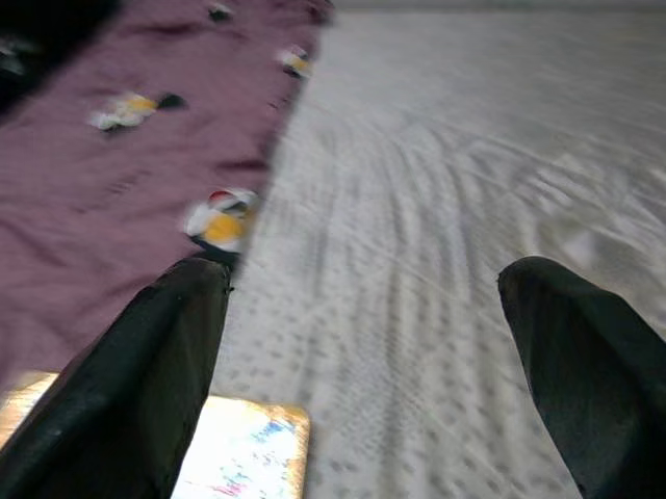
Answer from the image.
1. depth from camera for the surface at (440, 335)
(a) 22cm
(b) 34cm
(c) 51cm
(b) 34cm
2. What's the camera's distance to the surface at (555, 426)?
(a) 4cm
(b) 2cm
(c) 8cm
(c) 8cm
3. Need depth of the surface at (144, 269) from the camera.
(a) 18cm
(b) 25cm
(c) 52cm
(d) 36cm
(d) 36cm
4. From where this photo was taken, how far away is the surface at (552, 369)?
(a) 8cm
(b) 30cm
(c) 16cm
(a) 8cm
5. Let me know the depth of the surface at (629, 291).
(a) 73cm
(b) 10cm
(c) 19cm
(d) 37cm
(d) 37cm
